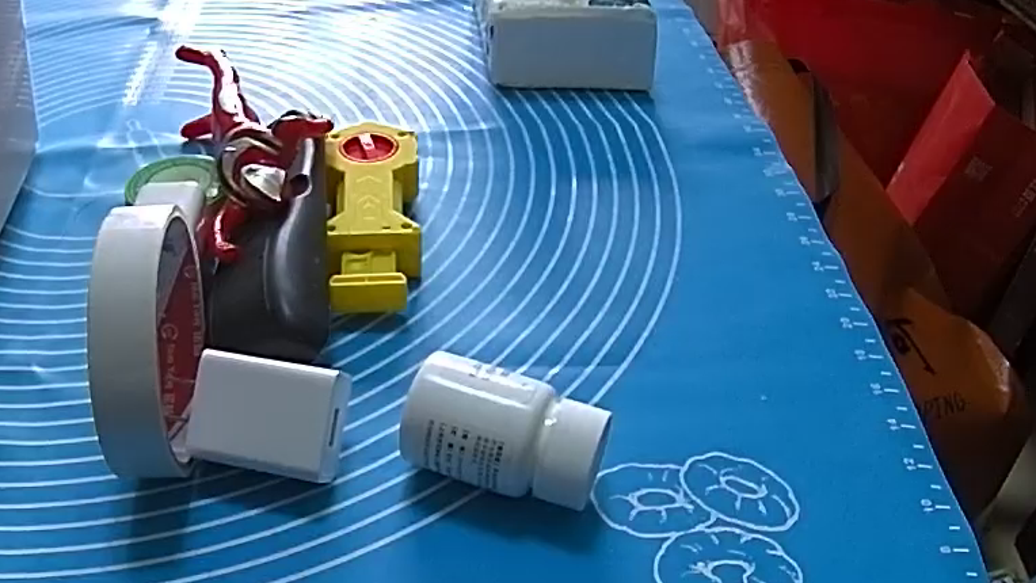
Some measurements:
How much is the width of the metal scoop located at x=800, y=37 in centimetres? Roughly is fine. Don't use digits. Can't see any metal scoop.
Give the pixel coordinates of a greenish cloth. Not visible.
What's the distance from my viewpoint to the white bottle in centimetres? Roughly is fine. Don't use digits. Thirty centimetres.
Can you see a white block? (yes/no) Yes.
